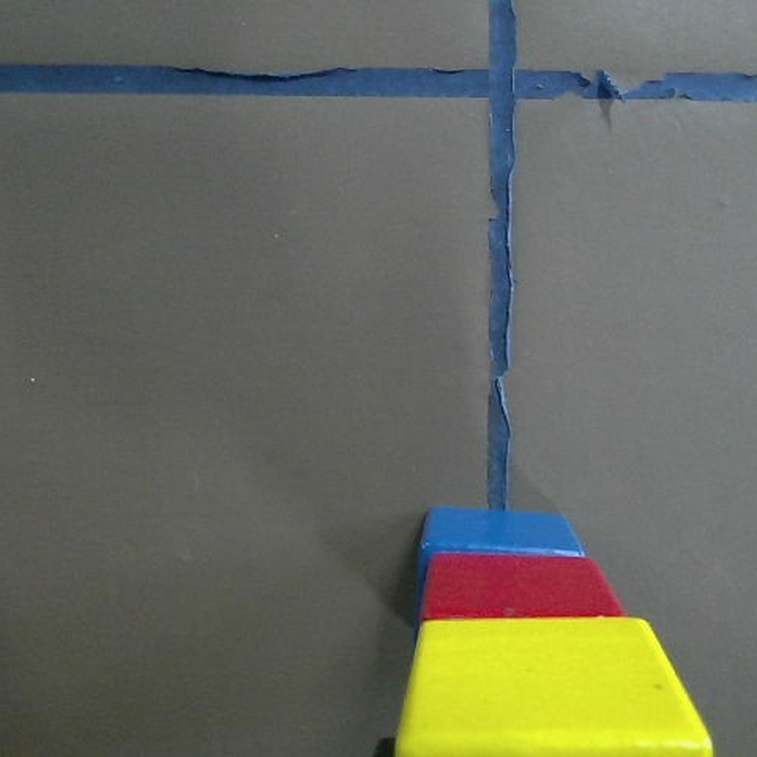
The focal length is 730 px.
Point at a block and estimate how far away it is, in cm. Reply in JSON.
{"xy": [469, 678], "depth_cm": 14.5}
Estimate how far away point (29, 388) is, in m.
0.262
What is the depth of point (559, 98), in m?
0.263
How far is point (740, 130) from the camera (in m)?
0.266
